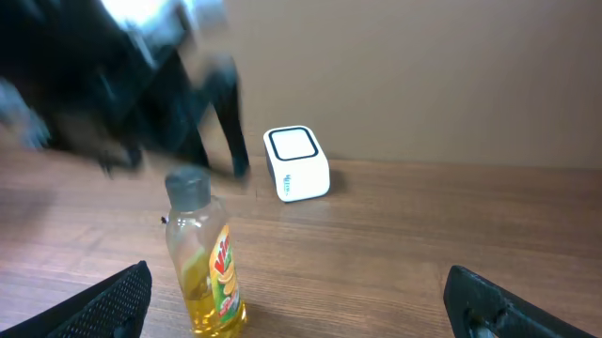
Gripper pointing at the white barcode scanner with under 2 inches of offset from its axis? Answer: nope
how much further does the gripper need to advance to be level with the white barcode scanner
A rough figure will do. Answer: 15 inches
